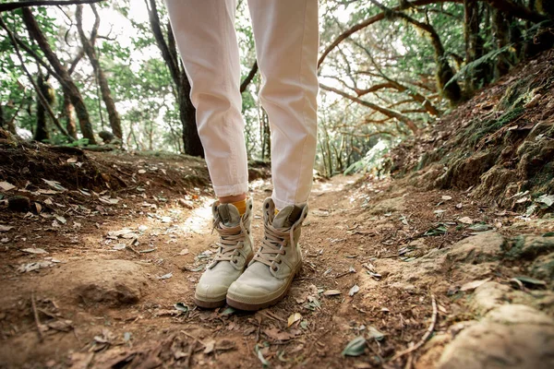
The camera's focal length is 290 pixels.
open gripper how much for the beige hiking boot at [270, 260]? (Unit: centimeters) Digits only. 10.4
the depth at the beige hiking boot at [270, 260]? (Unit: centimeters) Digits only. 67.8
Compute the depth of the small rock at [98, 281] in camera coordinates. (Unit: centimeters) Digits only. 59.1
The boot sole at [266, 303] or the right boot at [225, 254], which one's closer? boot sole
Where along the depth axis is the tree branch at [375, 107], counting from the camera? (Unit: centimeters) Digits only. 286.9
